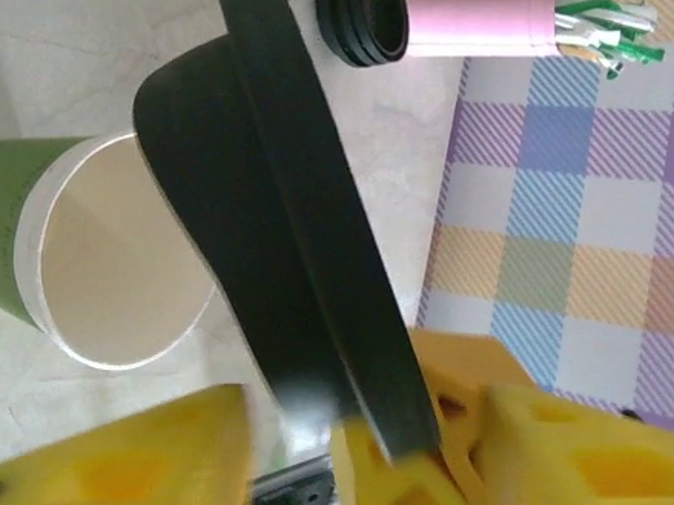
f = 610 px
Compared with the spot now at the image centre, does the open-topped cup seen at x=92, y=263 slip out of the picture earlier or later when the camera turns right? -> earlier
Along the image's horizontal, which way should someone push the black lid seen at x=260, y=203 to move it toward the open-topped cup seen at x=92, y=263, left or right? -> left
Does reaching the black lid seen at x=260, y=203 with the camera take a longer move than reaching the open-topped cup seen at x=92, y=263? -> no
Would an on-camera flash light the open-topped cup seen at x=92, y=263 less strongly than the black lid seen at x=260, y=203? -> yes
